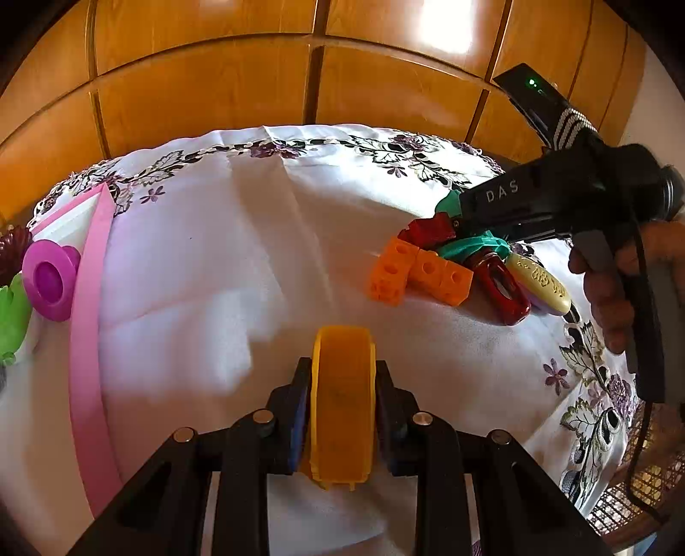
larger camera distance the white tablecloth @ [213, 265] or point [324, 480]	the white tablecloth @ [213, 265]
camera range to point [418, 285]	6.4 inches
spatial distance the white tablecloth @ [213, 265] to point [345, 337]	3.9 inches
